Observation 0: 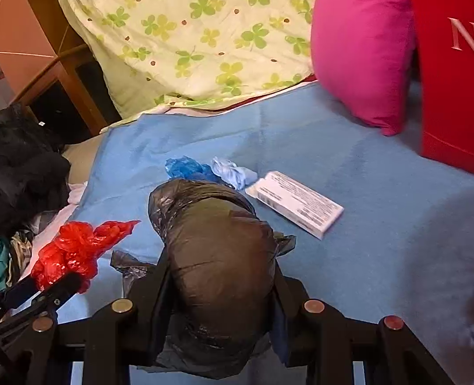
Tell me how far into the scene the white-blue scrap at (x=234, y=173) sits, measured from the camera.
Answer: The distance from the camera to the white-blue scrap at (x=234, y=173) comes out to 401 mm.
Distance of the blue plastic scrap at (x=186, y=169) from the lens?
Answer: In camera coordinates, the blue plastic scrap at (x=186, y=169) has a depth of 401 mm.
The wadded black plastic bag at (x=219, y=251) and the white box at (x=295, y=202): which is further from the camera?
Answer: Of the wadded black plastic bag at (x=219, y=251) and the white box at (x=295, y=202), the one sitting further away is the white box.
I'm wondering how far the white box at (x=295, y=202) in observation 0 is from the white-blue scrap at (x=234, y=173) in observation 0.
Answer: The direct distance between the white-blue scrap at (x=234, y=173) in observation 0 and the white box at (x=295, y=202) in observation 0 works out to 123 mm.
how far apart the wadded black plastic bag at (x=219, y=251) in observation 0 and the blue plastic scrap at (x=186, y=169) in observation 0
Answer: The direct distance between the wadded black plastic bag at (x=219, y=251) in observation 0 and the blue plastic scrap at (x=186, y=169) in observation 0 works out to 319 mm.
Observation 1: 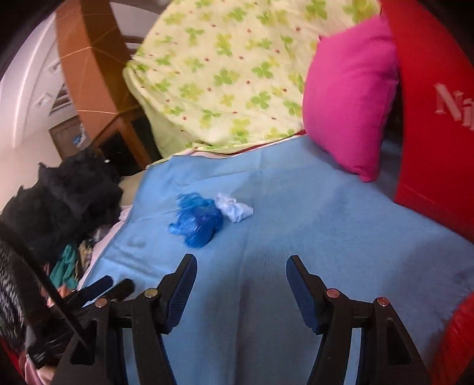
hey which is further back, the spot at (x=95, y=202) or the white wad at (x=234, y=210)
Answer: From the camera's viewpoint, the farther of the spot at (x=95, y=202) and the white wad at (x=234, y=210) is the spot at (x=95, y=202).
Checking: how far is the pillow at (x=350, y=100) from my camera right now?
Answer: The pillow at (x=350, y=100) is at a depth of 237 mm.
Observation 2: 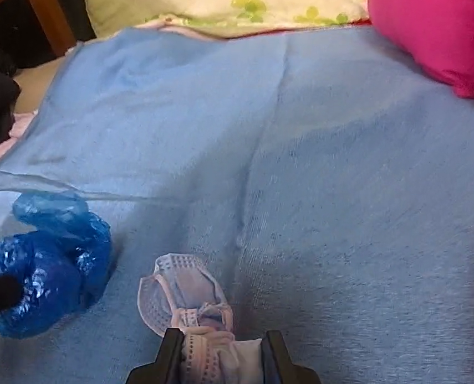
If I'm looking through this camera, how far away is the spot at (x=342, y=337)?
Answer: The spot at (x=342, y=337) lies at roughly 159 mm from the camera.
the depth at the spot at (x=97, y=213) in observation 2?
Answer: The picture puts the spot at (x=97, y=213) in observation 2 at a depth of 303 mm.
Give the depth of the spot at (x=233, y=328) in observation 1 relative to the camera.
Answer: The spot at (x=233, y=328) in observation 1 has a depth from the camera of 173 mm.
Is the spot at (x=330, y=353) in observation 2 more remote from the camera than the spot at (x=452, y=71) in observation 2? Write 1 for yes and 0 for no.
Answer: 0
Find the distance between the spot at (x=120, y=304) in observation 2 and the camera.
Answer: The spot at (x=120, y=304) in observation 2 sits 211 mm from the camera.
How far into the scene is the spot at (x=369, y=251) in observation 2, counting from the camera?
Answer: The camera sees the spot at (x=369, y=251) in observation 2 at a depth of 195 mm.
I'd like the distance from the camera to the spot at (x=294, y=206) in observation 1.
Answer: The scene depth at the spot at (x=294, y=206) in observation 1 is 298 mm.
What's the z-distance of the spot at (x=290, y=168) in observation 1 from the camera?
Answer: The depth of the spot at (x=290, y=168) in observation 1 is 411 mm.
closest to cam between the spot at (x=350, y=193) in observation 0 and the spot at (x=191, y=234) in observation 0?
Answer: Looking at the spot at (x=350, y=193) in observation 0 and the spot at (x=191, y=234) in observation 0, what sits nearer the lens is the spot at (x=191, y=234) in observation 0.
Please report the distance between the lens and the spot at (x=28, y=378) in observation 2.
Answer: The spot at (x=28, y=378) in observation 2 has a depth from the camera of 174 mm.
